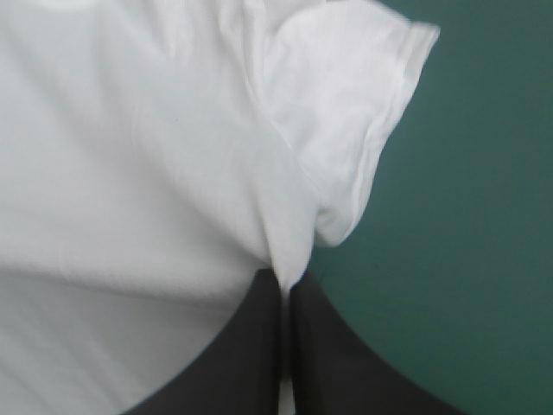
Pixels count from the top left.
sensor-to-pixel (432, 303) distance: 28.4 cm
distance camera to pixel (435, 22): 28.7 cm
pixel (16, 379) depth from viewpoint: 27.0 cm
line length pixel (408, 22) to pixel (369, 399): 27.5 cm
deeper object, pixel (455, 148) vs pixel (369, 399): Pixel (455, 148)
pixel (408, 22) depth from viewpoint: 28.7 cm
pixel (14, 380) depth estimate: 27.0 cm
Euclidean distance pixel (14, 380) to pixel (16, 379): 0.2 cm
